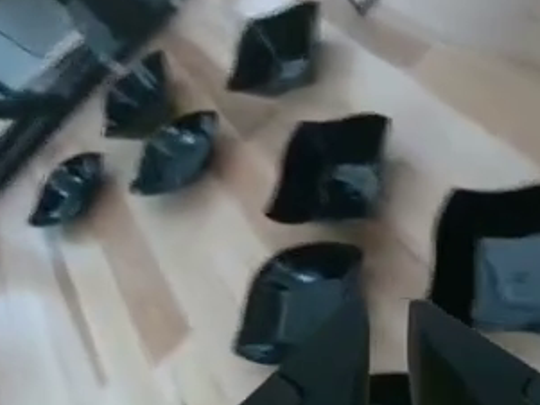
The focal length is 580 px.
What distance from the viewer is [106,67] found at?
2.384ft

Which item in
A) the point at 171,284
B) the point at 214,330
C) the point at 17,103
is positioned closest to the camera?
the point at 214,330

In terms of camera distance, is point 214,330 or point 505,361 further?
point 214,330

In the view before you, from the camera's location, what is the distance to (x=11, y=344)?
22.79 inches

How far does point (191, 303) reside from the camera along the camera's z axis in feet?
1.532

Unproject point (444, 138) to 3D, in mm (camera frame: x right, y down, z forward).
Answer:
(123, -45, 404)

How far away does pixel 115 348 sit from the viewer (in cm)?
49.1

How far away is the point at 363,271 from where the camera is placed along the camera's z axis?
38.9cm

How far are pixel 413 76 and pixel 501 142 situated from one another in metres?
0.101

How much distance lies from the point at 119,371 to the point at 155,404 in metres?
0.053

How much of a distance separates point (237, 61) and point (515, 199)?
1.000 feet

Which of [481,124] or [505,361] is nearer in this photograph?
[505,361]

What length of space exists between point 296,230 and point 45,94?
17.36 inches

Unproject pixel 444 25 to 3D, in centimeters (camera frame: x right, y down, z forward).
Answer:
(13.8, -14.0, 45.5)

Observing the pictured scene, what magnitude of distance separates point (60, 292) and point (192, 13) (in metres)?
0.337

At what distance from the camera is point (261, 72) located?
530mm

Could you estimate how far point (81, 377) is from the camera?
49.9 centimetres

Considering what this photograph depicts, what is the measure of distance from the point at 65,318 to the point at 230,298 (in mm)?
189

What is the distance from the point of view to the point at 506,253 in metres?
0.316

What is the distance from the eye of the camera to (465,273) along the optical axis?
1.070 feet

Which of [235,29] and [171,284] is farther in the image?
[235,29]

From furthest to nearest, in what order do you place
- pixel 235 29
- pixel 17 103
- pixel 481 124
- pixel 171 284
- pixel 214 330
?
pixel 17 103
pixel 235 29
pixel 171 284
pixel 214 330
pixel 481 124

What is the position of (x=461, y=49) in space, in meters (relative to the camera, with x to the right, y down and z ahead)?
(0.145, -0.116, 0.432)
